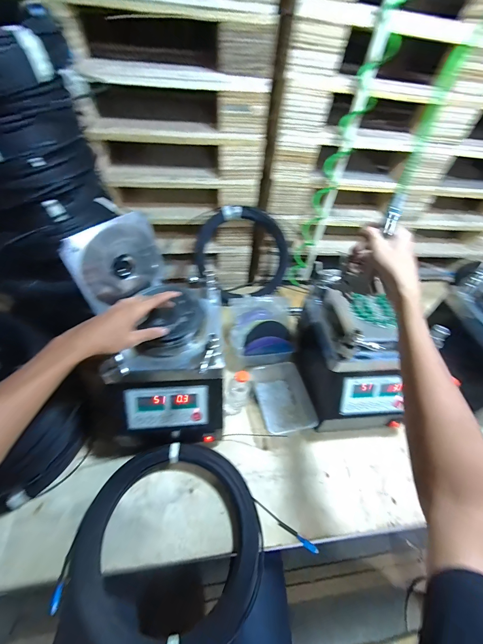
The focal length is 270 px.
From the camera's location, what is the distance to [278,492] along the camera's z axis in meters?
0.57

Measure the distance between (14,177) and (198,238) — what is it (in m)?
0.50

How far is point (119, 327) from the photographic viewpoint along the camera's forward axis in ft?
1.38

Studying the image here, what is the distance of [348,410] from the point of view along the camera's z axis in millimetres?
583

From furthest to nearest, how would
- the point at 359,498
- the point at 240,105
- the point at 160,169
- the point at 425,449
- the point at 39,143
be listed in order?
the point at 160,169 > the point at 240,105 > the point at 359,498 > the point at 39,143 > the point at 425,449

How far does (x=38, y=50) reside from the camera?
420 mm

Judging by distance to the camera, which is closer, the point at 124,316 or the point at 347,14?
the point at 124,316

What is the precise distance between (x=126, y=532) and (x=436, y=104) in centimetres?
126.3

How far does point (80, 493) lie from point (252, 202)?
0.88 meters

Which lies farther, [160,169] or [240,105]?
[160,169]

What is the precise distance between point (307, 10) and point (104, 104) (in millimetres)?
545

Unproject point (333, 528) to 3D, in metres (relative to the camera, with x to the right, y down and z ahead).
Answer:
(0.182, 0.411, 0.538)

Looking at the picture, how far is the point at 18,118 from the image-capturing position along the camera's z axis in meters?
0.46

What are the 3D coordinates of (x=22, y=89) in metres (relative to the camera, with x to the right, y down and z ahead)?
(-0.361, -0.383, 0.446)

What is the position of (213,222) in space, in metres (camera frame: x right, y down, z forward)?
(-0.092, -0.326, 0.883)

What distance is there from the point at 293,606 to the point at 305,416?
2.833ft

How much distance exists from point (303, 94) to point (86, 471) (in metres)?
1.02

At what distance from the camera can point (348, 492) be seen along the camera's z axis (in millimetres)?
583

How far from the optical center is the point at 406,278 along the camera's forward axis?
375mm

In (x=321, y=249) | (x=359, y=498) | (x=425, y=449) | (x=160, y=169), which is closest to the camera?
(x=425, y=449)

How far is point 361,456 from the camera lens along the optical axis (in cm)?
62.8

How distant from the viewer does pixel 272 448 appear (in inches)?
24.75

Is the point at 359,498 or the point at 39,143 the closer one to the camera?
the point at 39,143
